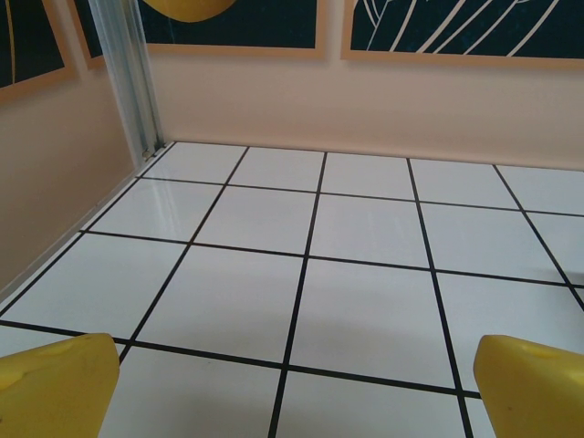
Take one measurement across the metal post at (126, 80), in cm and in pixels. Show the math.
Physical size ≈ 5.0 cm
Endpoints: (112, 84), (150, 74)
Size in the image = sqrt((150 - 112)^2 + (84 - 74)^2) = 39 px
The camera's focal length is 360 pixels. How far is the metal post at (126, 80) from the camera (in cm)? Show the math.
Depth = focal length * physical size / size in the image = 360 * 5.0 / 39 = 46.2 cm
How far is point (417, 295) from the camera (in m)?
0.260
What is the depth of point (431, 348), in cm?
22.4
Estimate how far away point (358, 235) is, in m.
0.317
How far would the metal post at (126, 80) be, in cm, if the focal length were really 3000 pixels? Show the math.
Depth = focal length * physical size / size in the image = 3000 * 5.0 / 39 = 384.6 cm
